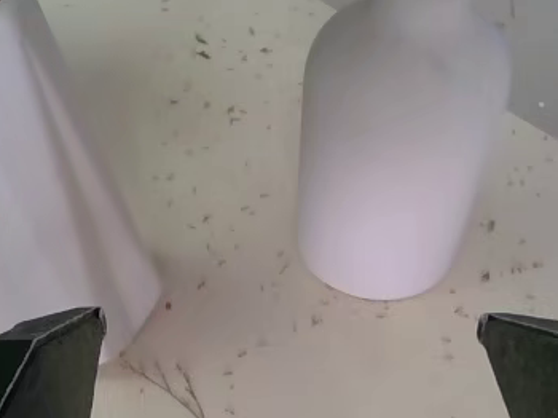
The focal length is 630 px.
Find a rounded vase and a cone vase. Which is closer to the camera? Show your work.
Rounded vase: pixel (397, 155), depth ≈ 23.3 cm
Cone vase: pixel (16, 155), depth ≈ 19.2 cm
Compare the depths: 19.2 < 23.3
Closer to the camera: cone vase
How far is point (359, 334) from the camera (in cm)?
28.3
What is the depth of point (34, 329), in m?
0.086
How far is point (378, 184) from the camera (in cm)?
24.4
